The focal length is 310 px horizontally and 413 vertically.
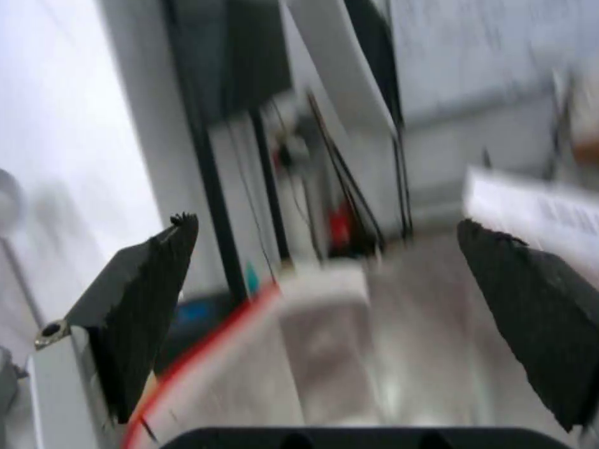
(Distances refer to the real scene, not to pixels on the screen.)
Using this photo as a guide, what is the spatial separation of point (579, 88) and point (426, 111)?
1071 mm

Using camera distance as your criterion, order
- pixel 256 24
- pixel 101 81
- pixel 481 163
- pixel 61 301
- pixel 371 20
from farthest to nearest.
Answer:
pixel 481 163 > pixel 371 20 > pixel 256 24 > pixel 61 301 > pixel 101 81

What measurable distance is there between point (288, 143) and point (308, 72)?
2.672 ft

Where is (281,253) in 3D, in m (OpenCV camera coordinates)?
(-0.089, 0.107, 1.558)

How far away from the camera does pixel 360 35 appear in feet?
4.94

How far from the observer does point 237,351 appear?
28.8 cm

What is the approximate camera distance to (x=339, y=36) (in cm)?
143.7

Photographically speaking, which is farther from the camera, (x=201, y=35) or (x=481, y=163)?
(x=481, y=163)

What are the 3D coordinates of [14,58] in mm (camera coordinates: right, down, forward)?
(-708, -310, 777)

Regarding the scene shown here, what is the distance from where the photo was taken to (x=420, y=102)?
247.3cm

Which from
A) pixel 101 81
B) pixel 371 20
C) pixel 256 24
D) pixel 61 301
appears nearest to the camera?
pixel 101 81

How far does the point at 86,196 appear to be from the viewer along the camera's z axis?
2.785ft

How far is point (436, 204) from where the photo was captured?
286.1cm

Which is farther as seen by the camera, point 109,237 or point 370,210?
point 370,210

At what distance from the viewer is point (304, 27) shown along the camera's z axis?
1.64 meters

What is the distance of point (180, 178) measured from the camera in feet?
3.02

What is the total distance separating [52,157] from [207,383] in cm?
84.8

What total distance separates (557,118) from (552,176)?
232mm

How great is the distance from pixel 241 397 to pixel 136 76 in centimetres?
74.7

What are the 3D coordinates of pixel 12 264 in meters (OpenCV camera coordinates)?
(-0.877, 0.092, 0.951)

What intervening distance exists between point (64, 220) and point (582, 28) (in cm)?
314.1

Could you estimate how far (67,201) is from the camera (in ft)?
2.83
